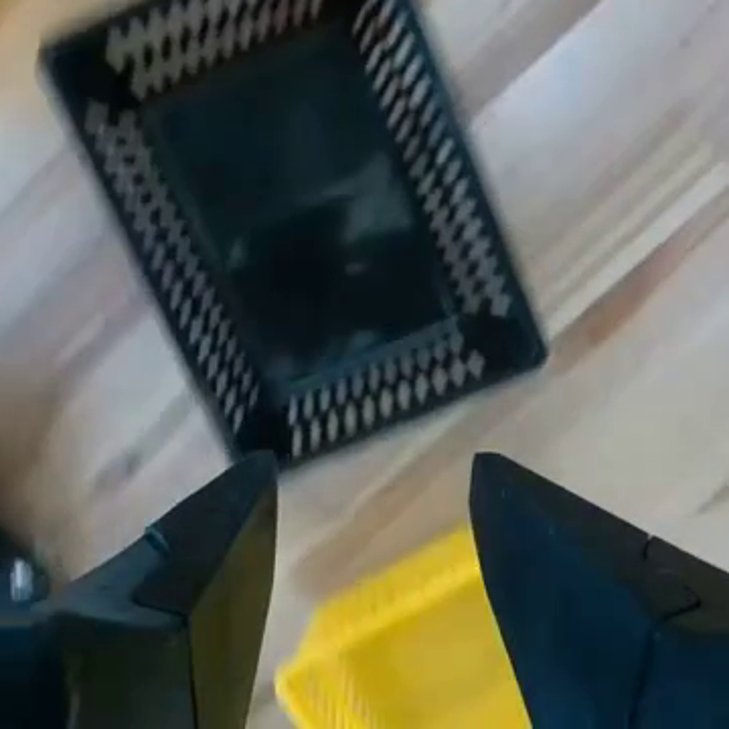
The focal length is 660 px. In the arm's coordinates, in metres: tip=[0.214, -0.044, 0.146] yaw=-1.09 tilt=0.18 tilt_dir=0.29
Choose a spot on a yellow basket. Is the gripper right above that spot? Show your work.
Yellow basket: at (399, 665)
Spot straight below the gripper: (339, 349)
Error right in the image ≈ 0.029 m
Error up in the image ≈ -0.150 m
Image right, in the arm's axes = (cos(yaw), sin(yaw)) = (cos(-1.09), sin(-1.09)) = (0.462, -0.887)
Image up, in the arm's axes = (-sin(yaw), cos(yaw)) = (0.887, 0.462)
Move = error right · image right + error up · image up = 0.029 · (0.462, -0.887) + (-0.150) · (0.887, 0.462) = (-0.120, -0.095) m
Goal = tip + move = (0.214, -0.044) + (-0.120, -0.095) = (0.094, -0.139) m
Length of the move = √((-0.120)² + (-0.095)²) = 0.153 m
Lined up (within 0.02 m)? 0.153 ≥ 0.02, so no
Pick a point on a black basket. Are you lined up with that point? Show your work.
Black basket: at (262, 114)
Spot straight below the gripper: (339, 349)
Error right in the image ≈ -0.030 m
Error up in the image ≈ 0.091 m
Image right, in the arm's axes = (cos(yaw), sin(yaw)) = (cos(-1.09), sin(-1.09)) = (0.462, -0.887)
Image up, in the arm's axes = (-sin(yaw), cos(yaw)) = (0.887, 0.462)
Move = error right · image right + error up · image up = -0.030 · (0.462, -0.887) + 0.091 · (0.887, 0.462) = (0.067, 0.069) m
Goal = tip + move = (0.214, -0.044) + (0.067, 0.069) = (0.281, 0.025) m
Length of the move = √(0.067² + 0.069²) = 0.096 m
Lined up (within 0.02 m)? 0.096 ≥ 0.02, so no
